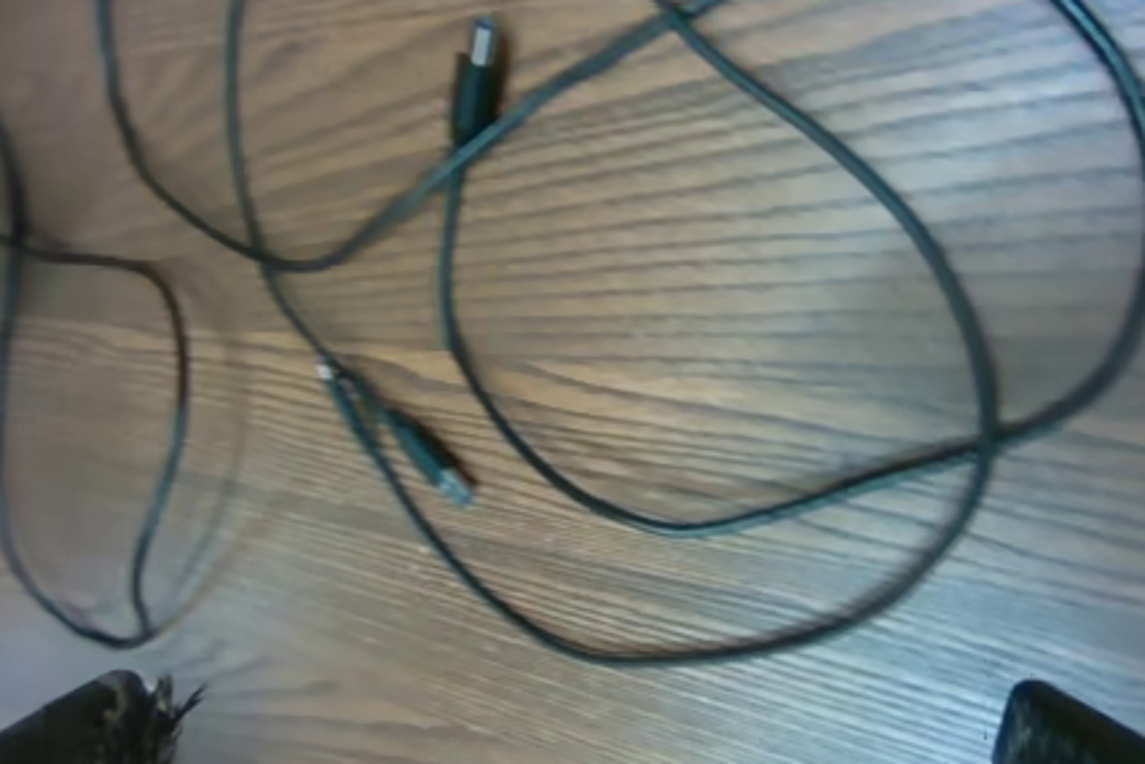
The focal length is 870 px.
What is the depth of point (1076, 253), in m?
0.226
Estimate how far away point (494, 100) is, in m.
0.301
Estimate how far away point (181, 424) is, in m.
0.426
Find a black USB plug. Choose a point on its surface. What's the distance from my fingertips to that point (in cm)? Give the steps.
Where the fingertips would meet: at (590, 722), depth ≈ 9.5 cm
Black USB plug: at (478, 87), depth ≈ 29.3 cm
Forward = object depth - fingertip depth = 29.3 - 9.5 = 19.8 cm
Right of the fingertips ≈ -3.8 cm
Down from the fingertips ≈ -14.1 cm
Total distance = sqrt(forward^2 + right^2 + down^2) = sqrt(19.8^2 + (-3.8)^2 + (-14.1)^2) = 24.6 cm
